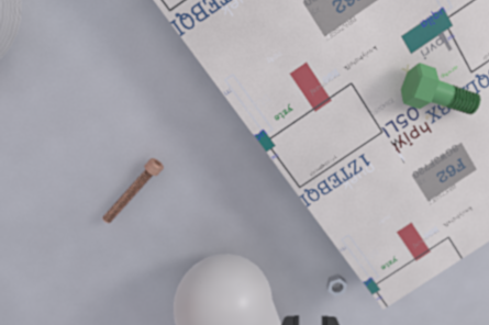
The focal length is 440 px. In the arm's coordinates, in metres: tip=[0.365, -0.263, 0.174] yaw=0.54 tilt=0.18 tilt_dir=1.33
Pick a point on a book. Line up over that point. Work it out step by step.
Book: at (345, 29)
Spot straight below the gripper: (287, 203)
Gap right in the image ~ 0.022 m
Gap up in the image ~ 0.088 m
Image right, in the arm's axes = (cos(yaw), sin(yaw)) = (cos(0.54), sin(0.54)) = (0.858, 0.514)
Image up, in the arm's axes = (-sin(yaw), cos(yaw)) = (-0.514, 0.858)
Move = gap right * image right + gap up * image up = 0.022 * (0.858, 0.514) + 0.088 * (-0.514, 0.858) = (-0.026, 0.087) m
Goal = tip + move = (0.365, -0.263) + (-0.026, 0.087) = (0.339, -0.176) m
Distance to move = sqrt((-0.026)**2 + 0.087**2) = 0.091 m
Lined up before moving (within 0.02 m)? 0.091 >= 0.02, so no
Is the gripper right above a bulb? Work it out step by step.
Bulb: at (231, 313)
Spot straight below the gripper: (287, 203)
Gap right in the image ~ -0.029 m
Gap up in the image ~ -0.031 m
Image right, in the arm's axes = (cos(yaw), sin(yaw)) = (cos(0.54), sin(0.54)) = (0.858, 0.514)
Image up, in the arm's axes = (-sin(yaw), cos(yaw)) = (-0.514, 0.858)
Move = gap right * image right + gap up * image up = -0.029 * (0.858, 0.514) + (-0.031) * (-0.514, 0.858) = (-0.009, -0.042) m
Goal = tip + move = (0.365, -0.263) + (-0.009, -0.042) = (0.356, -0.305) m
Distance to move = sqrt((-0.009)**2 + (-0.042)**2) = 0.043 m
Lined up (within 0.02 m)? 0.043 >= 0.02, so no
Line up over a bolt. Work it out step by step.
Bolt: at (134, 189)
Spot straight below the gripper: (287, 203)
Gap right in the image ~ -0.073 m
Gap up in the image ~ 0.014 m
Image right, in the arm's axes = (cos(yaw), sin(yaw)) = (cos(0.54), sin(0.54)) = (0.858, 0.514)
Image up, in the arm's axes = (-sin(yaw), cos(yaw)) = (-0.514, 0.858)
Move = gap right * image right + gap up * image up = -0.073 * (0.858, 0.514) + 0.014 * (-0.514, 0.858) = (-0.070, -0.026) m
Goal = tip + move = (0.365, -0.263) + (-0.070, -0.026) = (0.295, -0.289) m
Distance to move = sqrt((-0.070)**2 + (-0.026)**2) = 0.075 m
Lined up before moving (within 0.02 m)? 0.075 >= 0.02, so no
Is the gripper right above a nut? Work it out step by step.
Nut: at (337, 289)
Spot straight below the gripper: (287, 203)
Gap right in the image ~ 0.027 m
Gap up in the image ~ -0.052 m
Image right, in the arm's axes = (cos(yaw), sin(yaw)) = (cos(0.54), sin(0.54)) = (0.858, 0.514)
Image up, in the arm's axes = (-sin(yaw), cos(yaw)) = (-0.514, 0.858)
Move = gap right * image right + gap up * image up = 0.027 * (0.858, 0.514) + (-0.052) * (-0.514, 0.858) = (0.050, -0.031) m
Goal = tip + move = (0.365, -0.263) + (0.050, -0.031) = (0.415, -0.294) m
Distance to move = sqrt(0.050**2 + (-0.031)**2) = 0.059 m
Lined up (within 0.02 m)? 0.059 >= 0.02, so no
